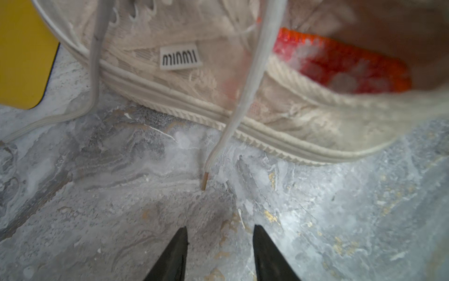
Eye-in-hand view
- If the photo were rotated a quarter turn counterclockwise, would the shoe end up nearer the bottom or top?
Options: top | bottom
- top
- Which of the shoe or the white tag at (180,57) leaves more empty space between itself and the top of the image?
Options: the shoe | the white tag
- the shoe
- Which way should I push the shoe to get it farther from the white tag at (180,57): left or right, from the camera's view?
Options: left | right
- right
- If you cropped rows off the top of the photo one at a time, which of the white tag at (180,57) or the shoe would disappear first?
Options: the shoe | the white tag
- the white tag
